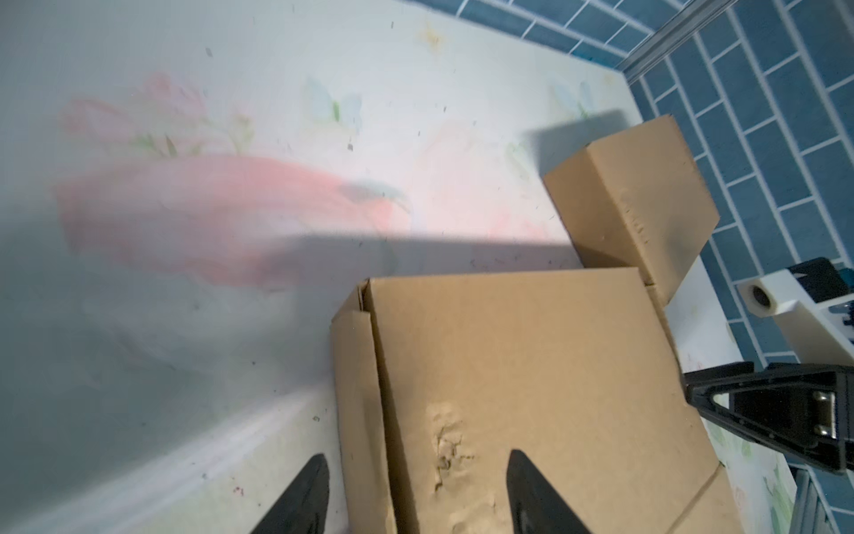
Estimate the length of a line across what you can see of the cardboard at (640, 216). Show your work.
Physical size ~ 16.0 cm
Endpoints: (603, 138), (675, 290)
Size in pixels = sqrt((675 - 603)**2 + (290 - 138)**2) = 168 px
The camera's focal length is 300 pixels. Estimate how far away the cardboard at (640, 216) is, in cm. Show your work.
Depth = focal length * physical size / size in pixels = 300 * 16.0 / 168 = 28.6 cm
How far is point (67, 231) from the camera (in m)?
0.133
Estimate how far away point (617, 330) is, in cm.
23.1
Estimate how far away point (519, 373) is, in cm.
16.6
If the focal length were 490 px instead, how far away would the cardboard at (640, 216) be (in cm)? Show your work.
Depth = focal length * physical size / size in pixels = 490 * 16.0 / 168 = 46.7 cm
